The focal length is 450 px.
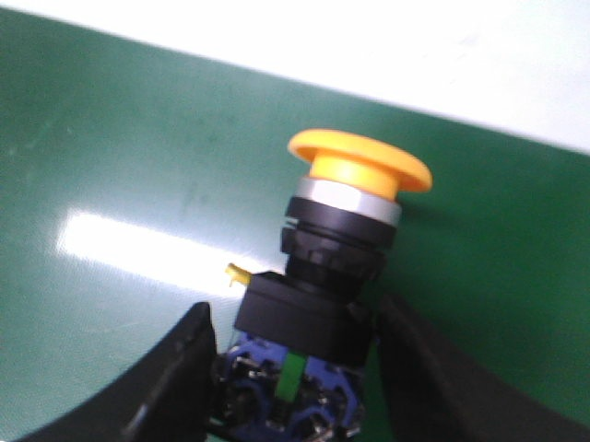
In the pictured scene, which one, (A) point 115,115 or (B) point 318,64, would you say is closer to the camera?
(A) point 115,115

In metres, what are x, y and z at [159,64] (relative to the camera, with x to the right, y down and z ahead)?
(-0.051, -0.056, 0.175)

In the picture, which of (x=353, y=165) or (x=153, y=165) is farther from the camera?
(x=153, y=165)

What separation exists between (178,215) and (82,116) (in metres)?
0.054

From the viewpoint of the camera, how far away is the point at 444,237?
161 millimetres

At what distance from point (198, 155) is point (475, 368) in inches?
4.78

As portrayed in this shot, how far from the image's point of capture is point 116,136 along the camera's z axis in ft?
0.561

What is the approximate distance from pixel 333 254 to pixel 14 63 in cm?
15.3

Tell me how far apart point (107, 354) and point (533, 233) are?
15.4 cm

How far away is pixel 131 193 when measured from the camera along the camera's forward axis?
16.7cm

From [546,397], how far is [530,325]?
2.3 centimetres

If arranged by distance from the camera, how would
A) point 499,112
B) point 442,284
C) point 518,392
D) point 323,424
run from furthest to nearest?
point 499,112
point 442,284
point 323,424
point 518,392

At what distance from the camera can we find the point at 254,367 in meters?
0.104

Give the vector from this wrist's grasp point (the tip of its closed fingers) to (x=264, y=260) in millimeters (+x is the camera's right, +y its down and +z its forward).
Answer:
(-13, -14, 45)

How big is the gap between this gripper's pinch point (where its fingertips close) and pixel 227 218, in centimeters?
6.2

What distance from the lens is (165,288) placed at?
161 millimetres

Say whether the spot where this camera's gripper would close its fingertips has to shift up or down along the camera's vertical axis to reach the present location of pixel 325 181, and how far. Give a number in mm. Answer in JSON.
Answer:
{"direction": "up", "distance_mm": 39}

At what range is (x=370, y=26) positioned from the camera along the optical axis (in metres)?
0.253

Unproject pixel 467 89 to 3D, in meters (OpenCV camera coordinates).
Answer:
(0.094, -0.065, 0.245)

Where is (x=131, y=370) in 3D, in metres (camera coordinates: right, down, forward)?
(-0.029, 0.029, 0.082)

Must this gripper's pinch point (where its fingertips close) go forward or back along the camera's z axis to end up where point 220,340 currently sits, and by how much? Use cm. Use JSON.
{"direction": "back", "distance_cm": 2.5}

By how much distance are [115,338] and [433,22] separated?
22.4 cm

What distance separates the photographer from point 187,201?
0.545 feet

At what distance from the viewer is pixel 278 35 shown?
25.3 centimetres

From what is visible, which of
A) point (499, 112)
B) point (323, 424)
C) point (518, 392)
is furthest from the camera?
point (499, 112)

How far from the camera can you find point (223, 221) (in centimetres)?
16.4

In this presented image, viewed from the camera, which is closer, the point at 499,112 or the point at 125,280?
the point at 125,280
